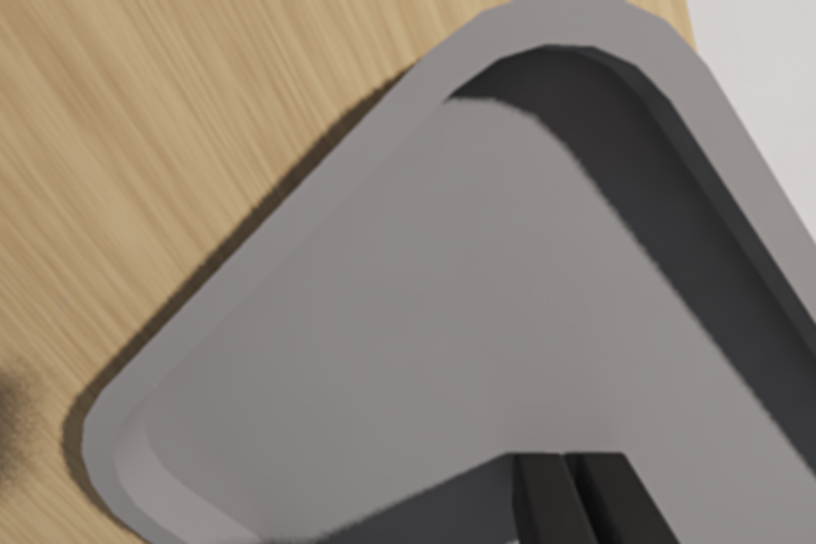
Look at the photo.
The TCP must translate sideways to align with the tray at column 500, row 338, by 1.9 centimeters to the left.
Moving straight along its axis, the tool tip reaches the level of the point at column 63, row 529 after 0.8 centimeters.
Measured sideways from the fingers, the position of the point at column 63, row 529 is 14.5 centimeters to the left.
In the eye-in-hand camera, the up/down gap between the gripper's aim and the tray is 4.0 centimeters up.
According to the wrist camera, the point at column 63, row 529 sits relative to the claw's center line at 2.6 centimeters down.
